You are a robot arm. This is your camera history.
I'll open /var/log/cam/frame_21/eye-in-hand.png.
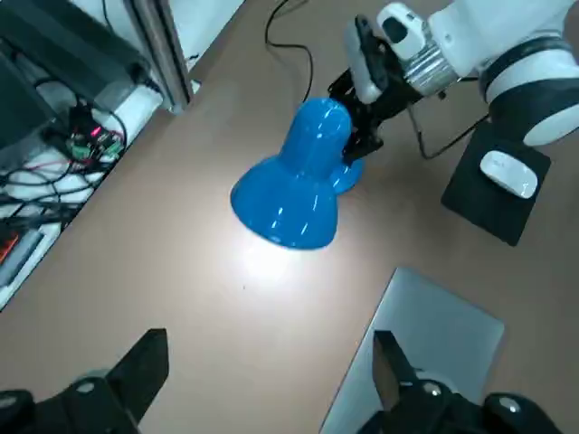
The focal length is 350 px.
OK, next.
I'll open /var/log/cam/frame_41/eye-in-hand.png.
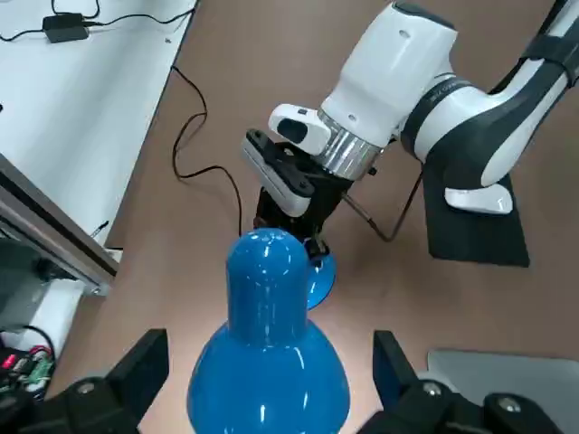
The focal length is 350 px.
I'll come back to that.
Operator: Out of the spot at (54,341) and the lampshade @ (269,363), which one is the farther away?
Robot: The spot at (54,341).
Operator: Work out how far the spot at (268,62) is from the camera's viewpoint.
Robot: 0.776 m.
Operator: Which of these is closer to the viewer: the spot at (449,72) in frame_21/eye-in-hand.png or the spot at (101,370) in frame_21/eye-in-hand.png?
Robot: The spot at (449,72) in frame_21/eye-in-hand.png.
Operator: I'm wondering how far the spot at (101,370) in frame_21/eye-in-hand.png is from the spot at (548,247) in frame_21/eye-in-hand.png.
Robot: 0.789 m.
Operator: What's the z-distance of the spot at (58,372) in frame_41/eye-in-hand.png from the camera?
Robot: 0.470 m.
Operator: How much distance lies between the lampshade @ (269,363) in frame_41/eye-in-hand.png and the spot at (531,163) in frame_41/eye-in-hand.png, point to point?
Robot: 0.691 m.
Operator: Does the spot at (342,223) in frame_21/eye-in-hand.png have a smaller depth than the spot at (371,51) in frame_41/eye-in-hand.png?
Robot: No.
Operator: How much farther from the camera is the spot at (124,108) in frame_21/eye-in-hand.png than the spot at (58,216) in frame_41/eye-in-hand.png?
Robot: 0.238 m.
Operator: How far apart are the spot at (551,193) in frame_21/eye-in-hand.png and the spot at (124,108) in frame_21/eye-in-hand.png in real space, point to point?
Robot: 0.810 m.
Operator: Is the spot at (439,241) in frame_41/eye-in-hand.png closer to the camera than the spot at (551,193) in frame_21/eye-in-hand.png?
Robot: Yes.
